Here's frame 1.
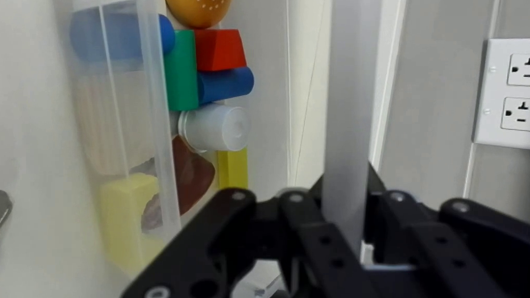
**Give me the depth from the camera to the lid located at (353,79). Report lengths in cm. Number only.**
12

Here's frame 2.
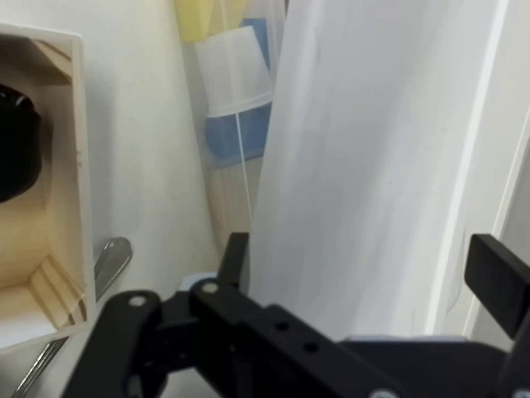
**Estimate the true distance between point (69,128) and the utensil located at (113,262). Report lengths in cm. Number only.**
10

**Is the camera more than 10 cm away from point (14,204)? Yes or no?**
yes

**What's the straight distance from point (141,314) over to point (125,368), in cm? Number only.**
2

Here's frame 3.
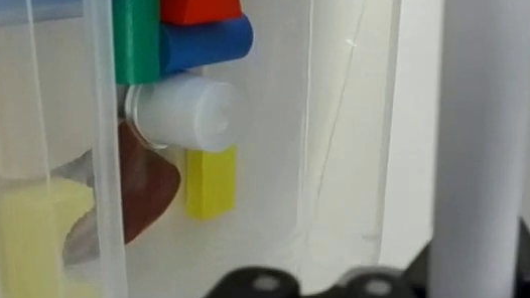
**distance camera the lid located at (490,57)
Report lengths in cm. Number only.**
11

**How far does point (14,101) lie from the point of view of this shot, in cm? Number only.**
35

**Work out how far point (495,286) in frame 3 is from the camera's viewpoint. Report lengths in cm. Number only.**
12

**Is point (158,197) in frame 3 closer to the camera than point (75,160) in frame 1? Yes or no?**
no

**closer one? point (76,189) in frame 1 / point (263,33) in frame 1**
point (76,189) in frame 1

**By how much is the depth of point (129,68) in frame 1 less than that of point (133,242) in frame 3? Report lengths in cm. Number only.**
17

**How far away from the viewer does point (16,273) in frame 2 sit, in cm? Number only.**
23

